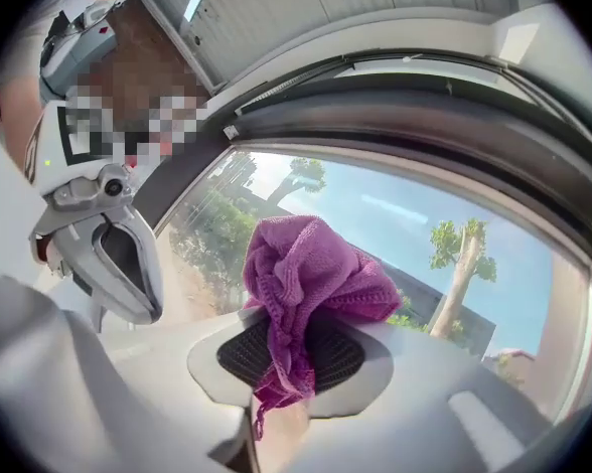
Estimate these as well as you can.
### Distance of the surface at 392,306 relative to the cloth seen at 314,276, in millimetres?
Roughly 55 mm in a straight line.

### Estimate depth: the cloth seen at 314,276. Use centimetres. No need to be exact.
Approximately 8 cm.

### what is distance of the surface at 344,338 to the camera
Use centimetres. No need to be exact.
It's roughly 7 cm from the lens.

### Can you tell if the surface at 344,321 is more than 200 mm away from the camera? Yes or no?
No

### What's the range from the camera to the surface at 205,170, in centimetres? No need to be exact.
It's about 45 cm away.

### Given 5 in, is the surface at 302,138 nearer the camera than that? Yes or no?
No

